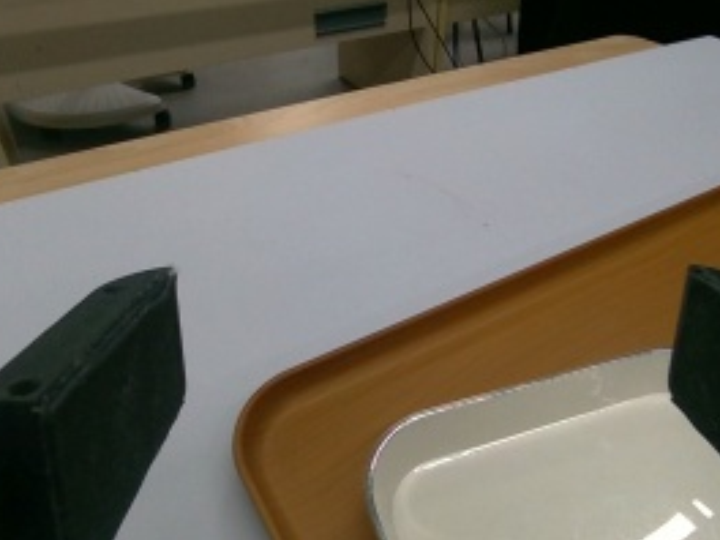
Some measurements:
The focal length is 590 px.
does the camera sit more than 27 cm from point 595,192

Yes.

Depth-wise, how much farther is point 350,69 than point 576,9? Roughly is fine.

72 cm.

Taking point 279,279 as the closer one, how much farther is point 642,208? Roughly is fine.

5 cm.

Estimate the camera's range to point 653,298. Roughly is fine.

28 cm.

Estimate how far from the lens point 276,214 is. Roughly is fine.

35 cm.

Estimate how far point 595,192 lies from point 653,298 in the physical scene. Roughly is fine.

10 cm.

